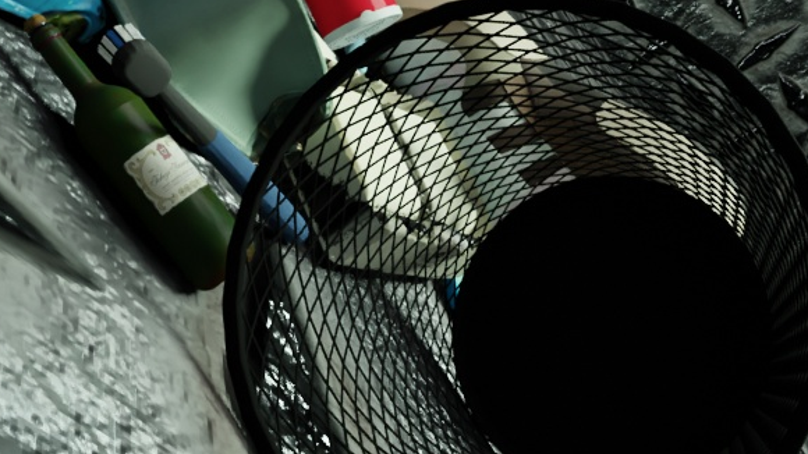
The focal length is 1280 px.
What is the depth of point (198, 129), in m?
0.441
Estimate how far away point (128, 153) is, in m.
0.407
